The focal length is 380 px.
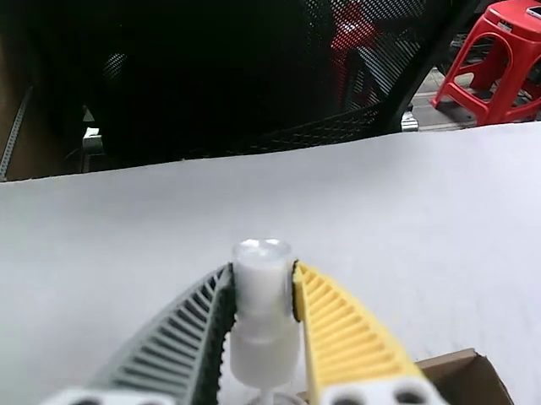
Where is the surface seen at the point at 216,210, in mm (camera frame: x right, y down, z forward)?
(-50, 6, 347)

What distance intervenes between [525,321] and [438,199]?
12.6 centimetres

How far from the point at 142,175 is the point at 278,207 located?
0.137 meters

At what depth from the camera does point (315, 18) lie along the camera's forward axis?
0.422 meters

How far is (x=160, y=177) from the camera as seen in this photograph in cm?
37.1

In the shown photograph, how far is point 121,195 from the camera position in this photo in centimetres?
35.4

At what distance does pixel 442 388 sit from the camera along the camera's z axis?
237mm

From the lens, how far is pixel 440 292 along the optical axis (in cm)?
30.0

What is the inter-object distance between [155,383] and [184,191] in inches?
11.49

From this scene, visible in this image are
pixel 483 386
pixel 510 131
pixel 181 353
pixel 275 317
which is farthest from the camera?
pixel 510 131

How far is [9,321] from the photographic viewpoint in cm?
27.0

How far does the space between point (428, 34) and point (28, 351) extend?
0.514 meters

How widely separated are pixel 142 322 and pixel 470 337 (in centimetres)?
23.6

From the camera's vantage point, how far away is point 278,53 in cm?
46.3

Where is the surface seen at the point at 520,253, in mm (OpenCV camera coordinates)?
(213, 43, 328)

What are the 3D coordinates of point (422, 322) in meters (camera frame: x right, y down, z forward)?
(0.111, 0.088, 0.283)

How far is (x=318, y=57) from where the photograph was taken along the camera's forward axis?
47.6 centimetres

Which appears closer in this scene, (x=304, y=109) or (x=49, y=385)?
(x=49, y=385)

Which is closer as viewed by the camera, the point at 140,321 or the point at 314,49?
the point at 140,321

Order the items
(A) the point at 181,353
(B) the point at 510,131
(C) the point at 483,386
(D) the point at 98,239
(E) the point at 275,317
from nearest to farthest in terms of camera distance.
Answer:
(A) the point at 181,353 < (E) the point at 275,317 < (C) the point at 483,386 < (D) the point at 98,239 < (B) the point at 510,131

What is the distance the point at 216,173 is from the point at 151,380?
308 mm

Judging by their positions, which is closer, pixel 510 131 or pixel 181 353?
pixel 181 353

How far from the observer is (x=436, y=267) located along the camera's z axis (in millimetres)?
315
